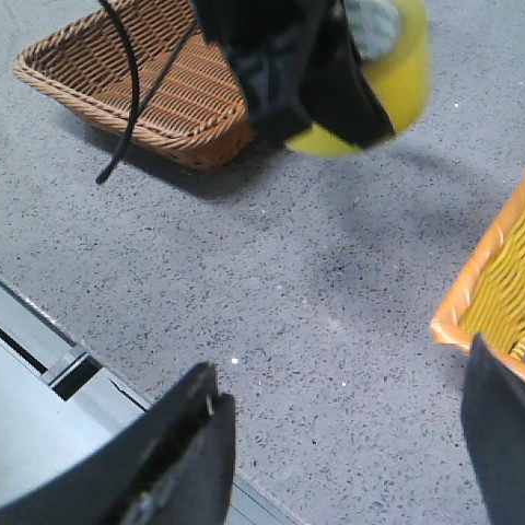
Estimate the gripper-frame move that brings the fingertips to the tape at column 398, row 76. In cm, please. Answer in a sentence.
Your fingertips get to the tape at column 398, row 76 if you move the hand 3.1 centimetres to the right, 5.6 centimetres up and 21.5 centimetres forward.
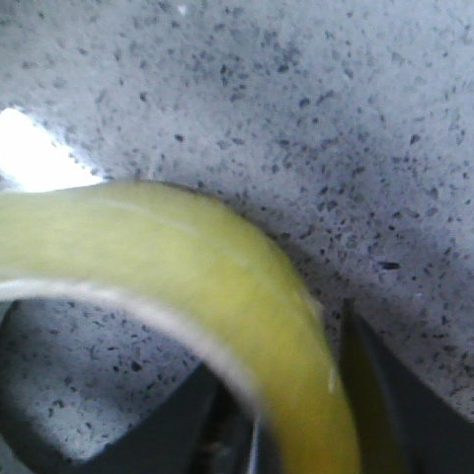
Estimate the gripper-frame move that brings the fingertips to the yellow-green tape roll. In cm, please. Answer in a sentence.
Your fingertips get to the yellow-green tape roll if you move the hand 2.5 centimetres to the left, 3.8 centimetres up and 2.3 centimetres back.
